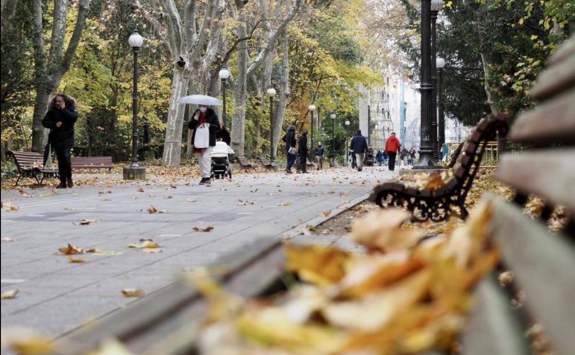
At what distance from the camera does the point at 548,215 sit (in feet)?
7.73

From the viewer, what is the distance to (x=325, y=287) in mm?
1521

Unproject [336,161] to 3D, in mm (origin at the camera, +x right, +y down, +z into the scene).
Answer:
(4091, -1364, 66875)

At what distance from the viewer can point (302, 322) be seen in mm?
1278

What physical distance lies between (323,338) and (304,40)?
39974 millimetres

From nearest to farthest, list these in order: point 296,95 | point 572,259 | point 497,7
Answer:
point 572,259, point 497,7, point 296,95

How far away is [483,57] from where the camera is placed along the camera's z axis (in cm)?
3272

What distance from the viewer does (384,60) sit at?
152 feet

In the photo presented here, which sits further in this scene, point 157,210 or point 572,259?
point 157,210

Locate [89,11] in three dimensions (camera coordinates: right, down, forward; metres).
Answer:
(-9.03, -7.56, 36.59)

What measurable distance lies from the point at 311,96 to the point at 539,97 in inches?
2135

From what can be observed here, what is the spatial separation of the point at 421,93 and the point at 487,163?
1535 centimetres

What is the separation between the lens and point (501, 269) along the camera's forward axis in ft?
7.47

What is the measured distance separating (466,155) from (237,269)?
6687mm

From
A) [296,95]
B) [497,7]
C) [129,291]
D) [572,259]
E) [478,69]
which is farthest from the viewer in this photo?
[296,95]

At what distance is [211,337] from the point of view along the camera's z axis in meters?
1.16

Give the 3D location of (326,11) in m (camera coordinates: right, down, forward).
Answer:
(2.04, -8.69, 42.06)

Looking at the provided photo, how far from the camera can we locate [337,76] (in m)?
49.6

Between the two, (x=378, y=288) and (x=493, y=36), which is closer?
(x=378, y=288)

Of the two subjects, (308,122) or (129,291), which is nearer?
(129,291)

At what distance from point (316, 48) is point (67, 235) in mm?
41618

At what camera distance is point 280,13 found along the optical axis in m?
37.2

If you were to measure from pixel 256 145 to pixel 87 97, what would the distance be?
37.3 feet
